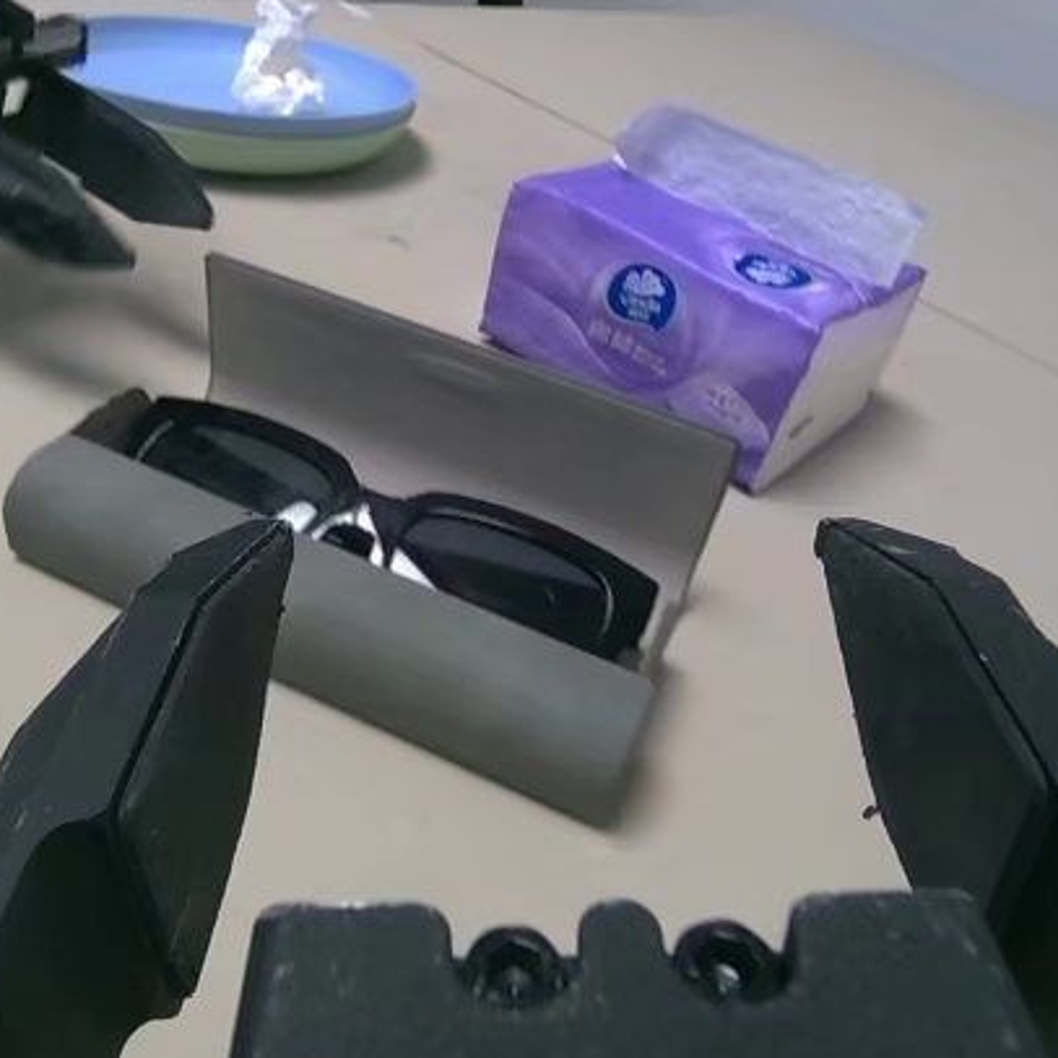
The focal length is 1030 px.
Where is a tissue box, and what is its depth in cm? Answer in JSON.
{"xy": [643, 289], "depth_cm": 33.1}
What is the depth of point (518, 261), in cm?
35.9
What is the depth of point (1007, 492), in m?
0.36
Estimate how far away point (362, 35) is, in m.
0.77
